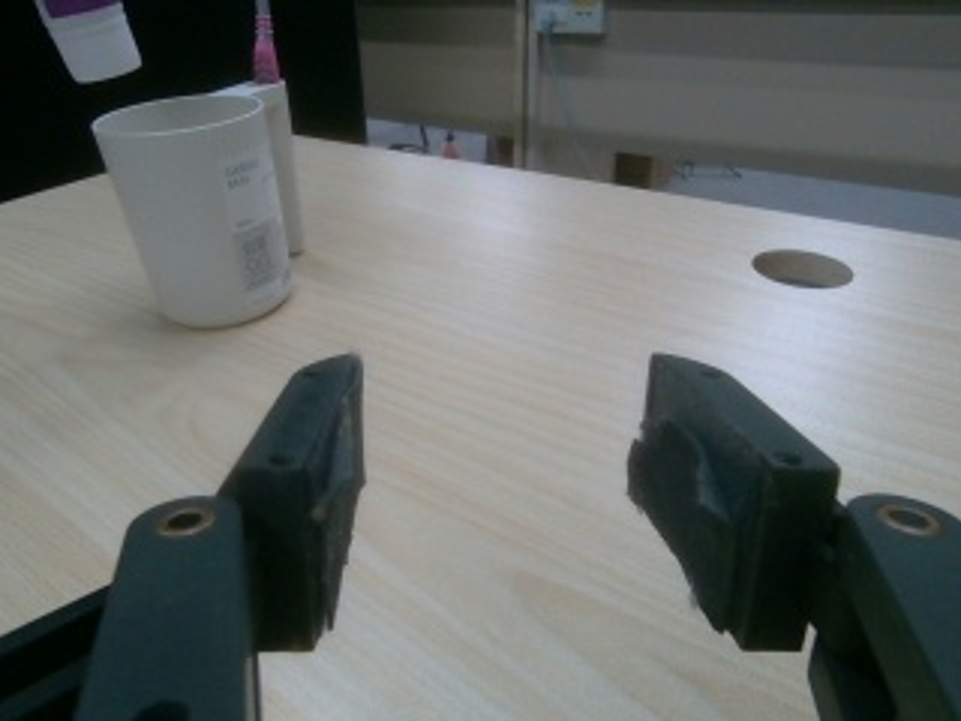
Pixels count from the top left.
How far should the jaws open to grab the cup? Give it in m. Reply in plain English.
It measures about 0.069 m.

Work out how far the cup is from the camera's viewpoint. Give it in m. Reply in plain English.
It's 0.282 m away.

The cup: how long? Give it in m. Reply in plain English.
It measures roughly 0.117 m.

